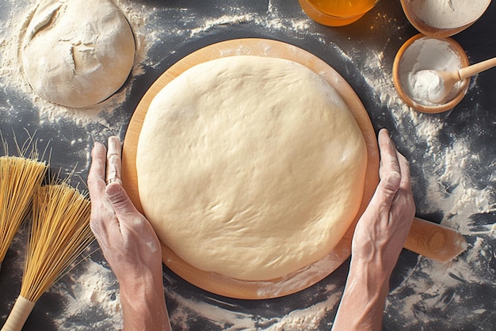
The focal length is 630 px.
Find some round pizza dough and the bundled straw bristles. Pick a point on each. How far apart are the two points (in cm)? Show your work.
Round pizza dough: pixel (250, 166), depth ≈ 80.8 cm
Bundled straw bristles: pixel (54, 237), depth ≈ 85.9 cm
Gap in the image plane ≈ 28.2 cm
Depth gap = 85.9 - 80.8 = 5.1 cm
Distance = sqrt(gap in the image plane^2 + depth gap^2) = sqrt(28.2^2 + 5.1^2) = 28.7 cm
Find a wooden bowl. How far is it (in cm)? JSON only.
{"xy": [402, 70], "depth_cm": 87.1}
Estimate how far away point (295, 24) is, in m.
0.893
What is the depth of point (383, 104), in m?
0.892
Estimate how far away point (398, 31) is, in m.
0.894
